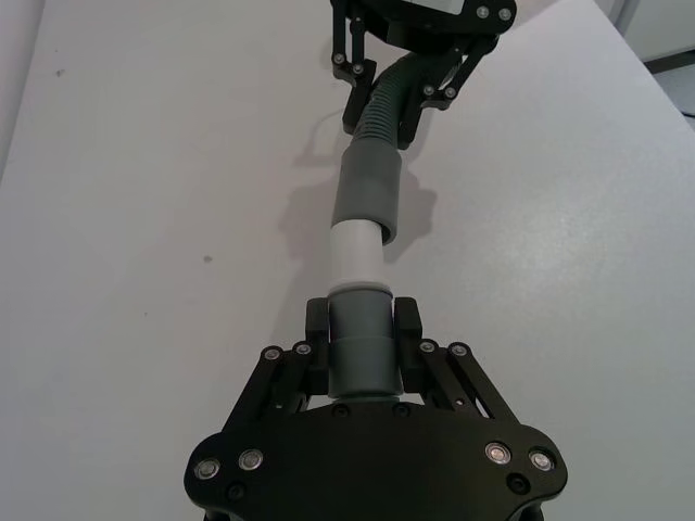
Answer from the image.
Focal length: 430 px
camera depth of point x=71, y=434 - 18.0 cm
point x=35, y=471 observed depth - 17.2 cm
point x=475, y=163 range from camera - 27.6 cm
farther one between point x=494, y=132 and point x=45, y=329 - point x=494, y=132
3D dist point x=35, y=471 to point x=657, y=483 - 24.9 cm
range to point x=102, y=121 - 30.7 cm
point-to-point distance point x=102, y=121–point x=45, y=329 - 17.0 cm
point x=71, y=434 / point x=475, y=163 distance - 26.2 cm
